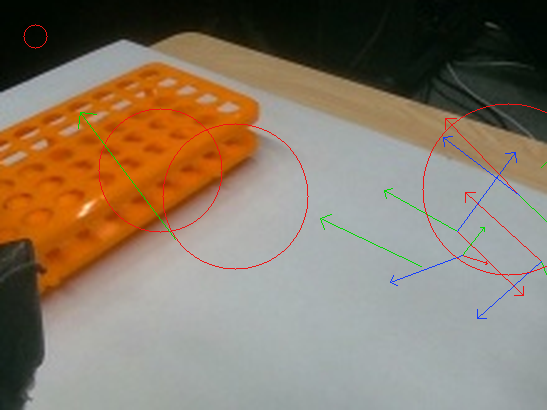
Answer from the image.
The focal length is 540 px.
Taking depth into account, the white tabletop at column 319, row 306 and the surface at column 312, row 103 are twenty-seven centimetres apart.
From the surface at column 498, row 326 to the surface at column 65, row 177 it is twenty-seven centimetres.
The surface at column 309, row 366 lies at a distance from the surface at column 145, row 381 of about eight centimetres.
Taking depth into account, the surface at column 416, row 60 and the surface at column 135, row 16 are eighty-eight centimetres apart.
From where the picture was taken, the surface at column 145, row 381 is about twenty-seven centimetres away.
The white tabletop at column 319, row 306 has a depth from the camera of thirty-one centimetres.
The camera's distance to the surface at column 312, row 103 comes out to fifty-three centimetres.
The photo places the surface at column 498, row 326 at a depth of twenty-nine centimetres.
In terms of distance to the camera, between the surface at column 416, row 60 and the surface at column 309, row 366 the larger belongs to the surface at column 416, row 60.
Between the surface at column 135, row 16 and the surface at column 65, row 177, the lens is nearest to the surface at column 65, row 177.
